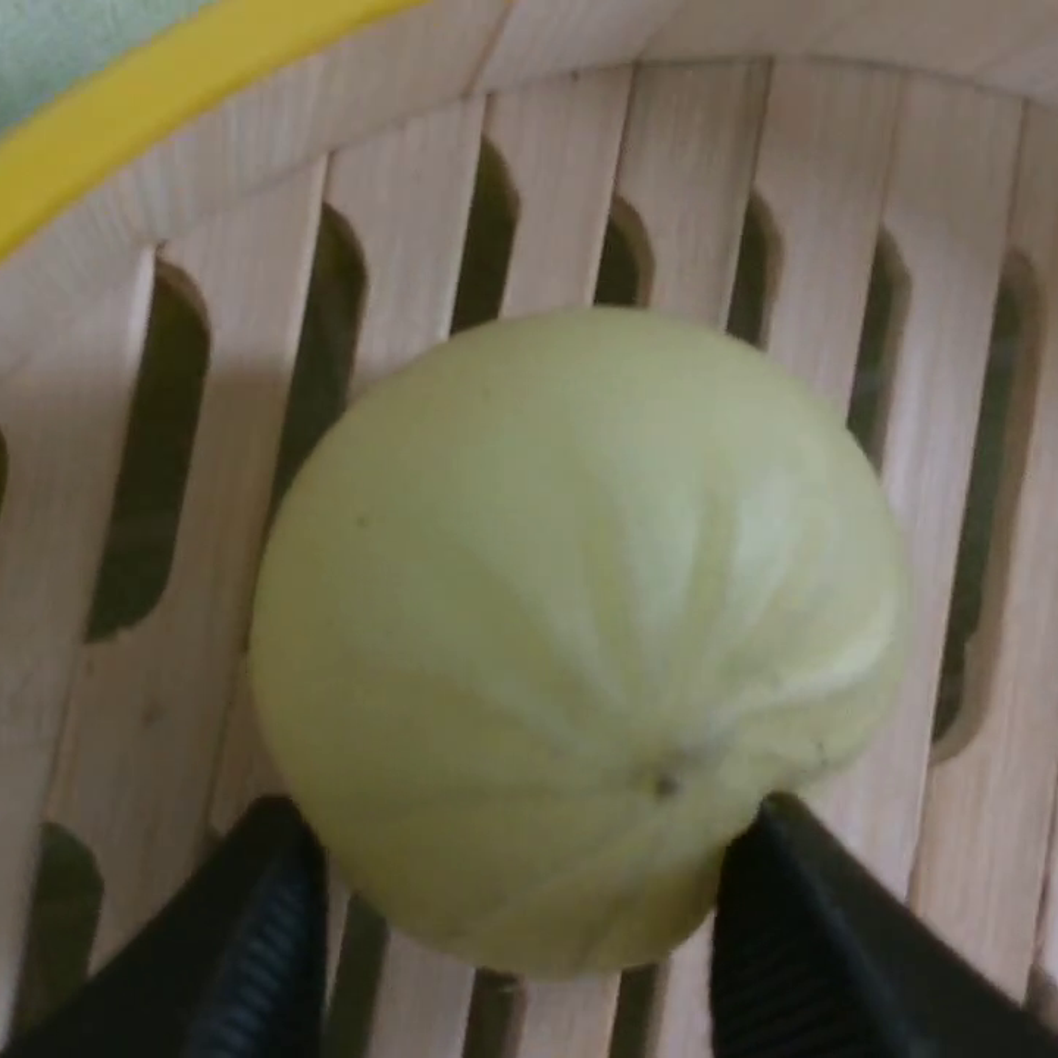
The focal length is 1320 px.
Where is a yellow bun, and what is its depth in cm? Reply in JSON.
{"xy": [576, 631], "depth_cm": 9.9}
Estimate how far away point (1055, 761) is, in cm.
15.4
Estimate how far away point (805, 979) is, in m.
0.094
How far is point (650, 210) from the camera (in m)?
0.144
